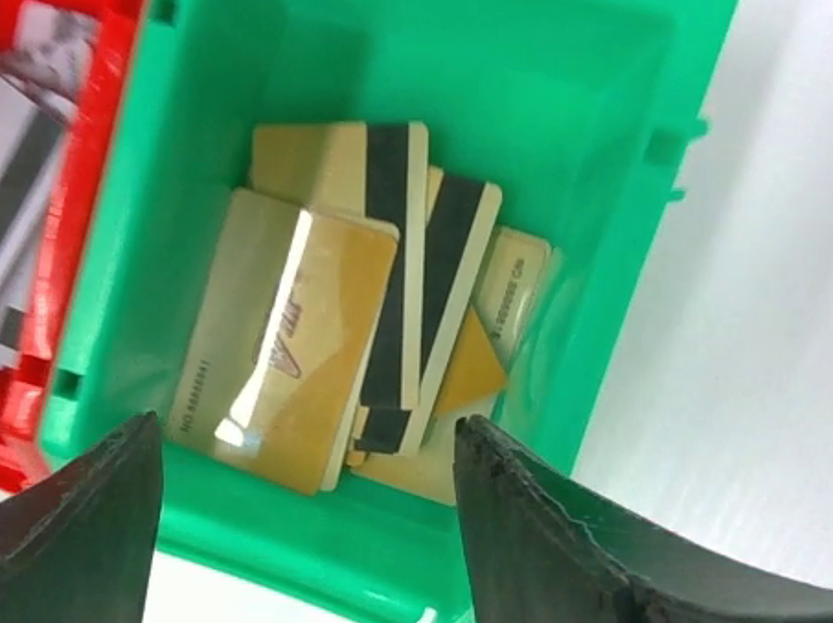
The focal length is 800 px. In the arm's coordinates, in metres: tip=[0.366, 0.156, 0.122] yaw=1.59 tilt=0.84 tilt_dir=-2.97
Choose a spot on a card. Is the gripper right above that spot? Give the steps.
Card: at (304, 263)
Spot straight below the gripper: (361, 377)
Gap right in the picture ≈ -0.018 m
Gap up in the picture ≈ 0.034 m
Picture right, in the arm's axes = (cos(yaw), sin(yaw)) = (cos(1.59), sin(1.59)) = (-0.019, 1.000)
Picture up, in the arm's axes = (-sin(yaw), cos(yaw)) = (-1.000, -0.019)
Move = gap right × picture right + gap up × picture up = -0.018 × (-0.019, 1.000) + 0.034 × (-1.000, -0.019) = (-0.034, -0.019) m
Goal = tip + move = (0.366, 0.156) + (-0.034, -0.019) = (0.332, 0.137) m
Distance to move = √((-0.034)² + (-0.019)²) = 0.039 m
Lined up (within 0.02 m)? 0.039 ≥ 0.02, so no
